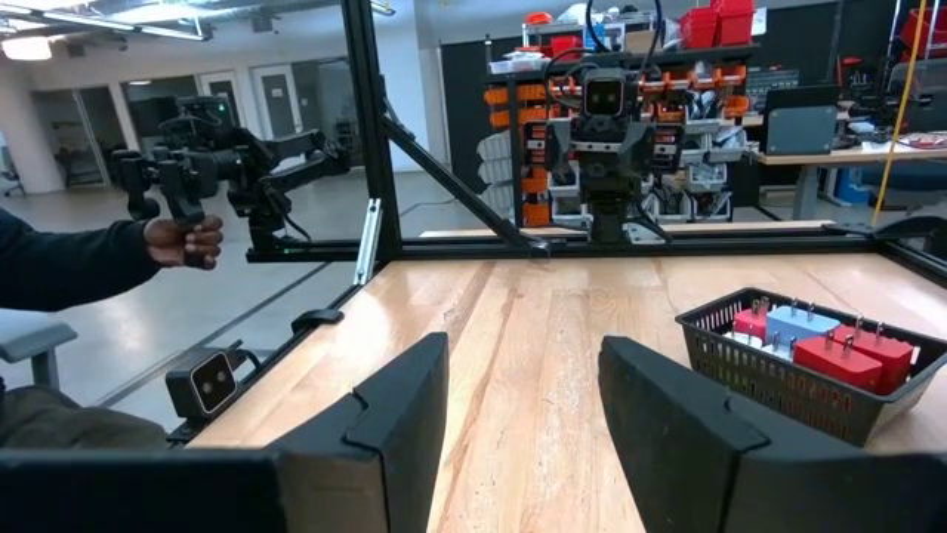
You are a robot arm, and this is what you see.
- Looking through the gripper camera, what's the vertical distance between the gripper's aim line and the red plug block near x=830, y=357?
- Nudge it 12.2 centimeters down.
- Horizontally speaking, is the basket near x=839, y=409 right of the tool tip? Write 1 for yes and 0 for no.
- 1
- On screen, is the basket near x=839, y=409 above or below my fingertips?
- The basket near x=839, y=409 appears below the fingertips in the picture.
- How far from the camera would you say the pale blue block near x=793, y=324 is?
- Close to 38.5 centimeters.
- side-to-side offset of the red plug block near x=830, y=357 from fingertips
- 24.3 centimeters right.
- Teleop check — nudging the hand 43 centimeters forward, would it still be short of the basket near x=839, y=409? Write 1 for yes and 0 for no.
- 0
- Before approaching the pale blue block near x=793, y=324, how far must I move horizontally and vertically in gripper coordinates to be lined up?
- Shift 24.8 centimeters right and 12.2 centimeters down.
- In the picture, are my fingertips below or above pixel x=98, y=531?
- In the picture, the fingertips are above pixel x=98, y=531.
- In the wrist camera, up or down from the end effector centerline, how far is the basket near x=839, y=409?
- Should be 14.7 centimeters down.
